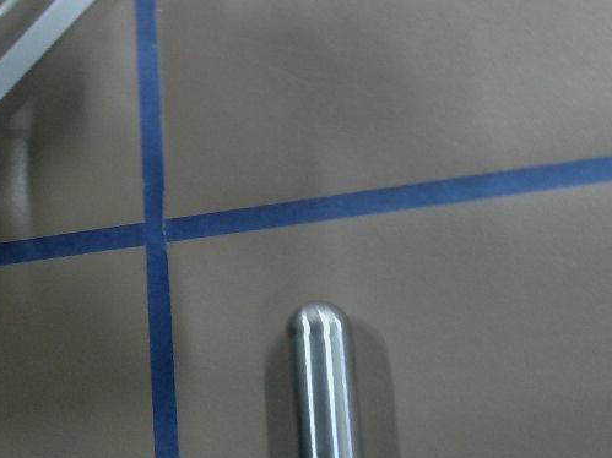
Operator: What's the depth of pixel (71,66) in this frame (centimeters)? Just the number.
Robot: 25.6
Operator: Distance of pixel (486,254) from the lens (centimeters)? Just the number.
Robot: 21.3
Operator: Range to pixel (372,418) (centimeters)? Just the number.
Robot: 20.8
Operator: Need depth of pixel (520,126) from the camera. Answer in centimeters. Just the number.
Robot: 22.0
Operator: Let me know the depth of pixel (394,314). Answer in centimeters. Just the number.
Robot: 21.4
